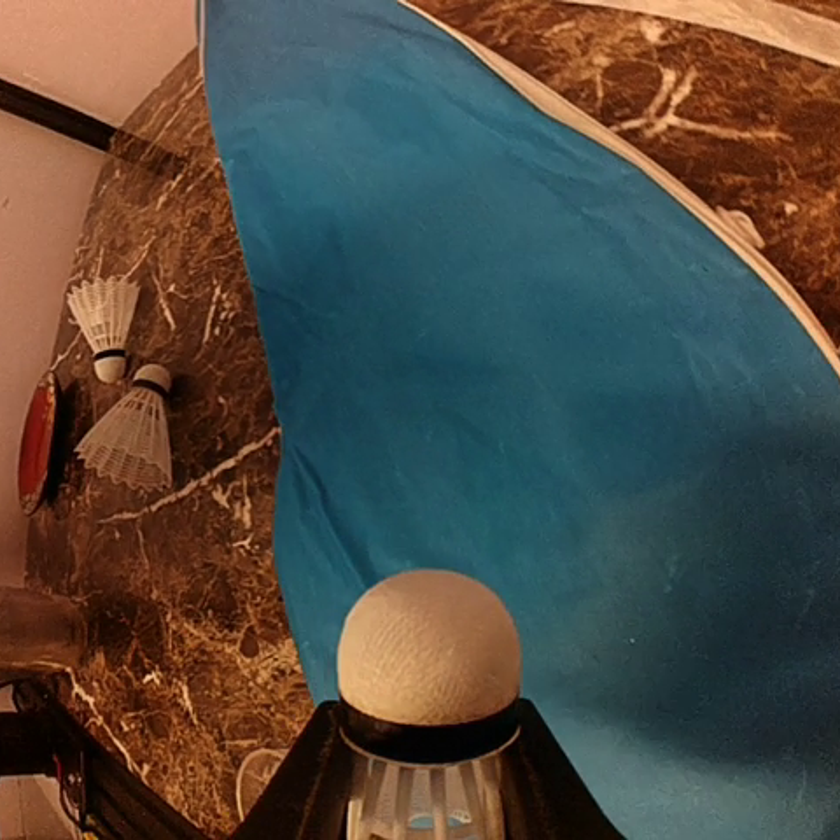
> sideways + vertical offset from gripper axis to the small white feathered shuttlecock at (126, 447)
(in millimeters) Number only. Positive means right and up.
-176, -67
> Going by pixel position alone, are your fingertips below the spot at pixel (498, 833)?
no
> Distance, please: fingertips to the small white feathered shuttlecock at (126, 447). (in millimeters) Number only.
293
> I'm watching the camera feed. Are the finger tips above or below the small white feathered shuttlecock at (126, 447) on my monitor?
below
